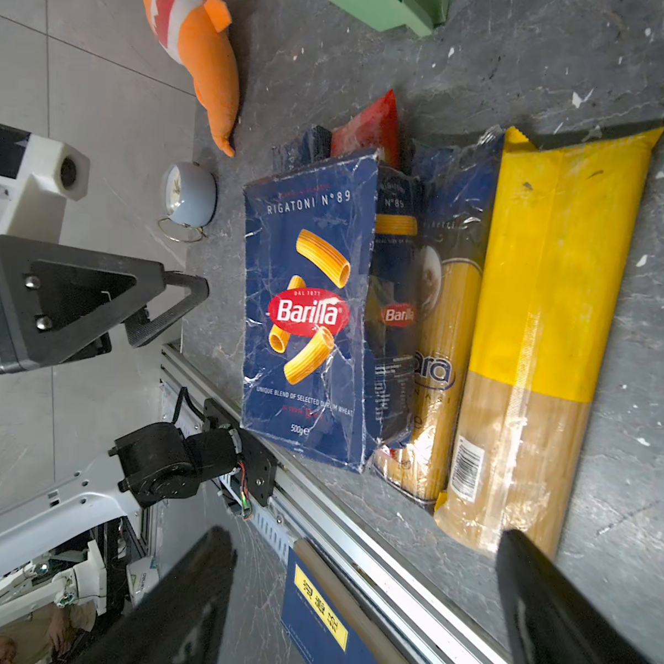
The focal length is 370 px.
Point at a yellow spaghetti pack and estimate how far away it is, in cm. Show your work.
Position in the image: (567, 195)
Edge pixels: (480, 549), (581, 145)
Apparent size = √((581 − 480)² + (549 − 145)²) = 416 px
Actual size ≈ 25.7 cm
Distance = focal length × actual size ÷ apparent size = 370 × 25.7 ÷ 416 = 22.9 cm
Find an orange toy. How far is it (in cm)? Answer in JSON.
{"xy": [187, 24], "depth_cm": 45.4}
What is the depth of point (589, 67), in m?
0.23
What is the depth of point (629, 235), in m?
0.21
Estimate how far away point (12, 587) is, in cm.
100.1
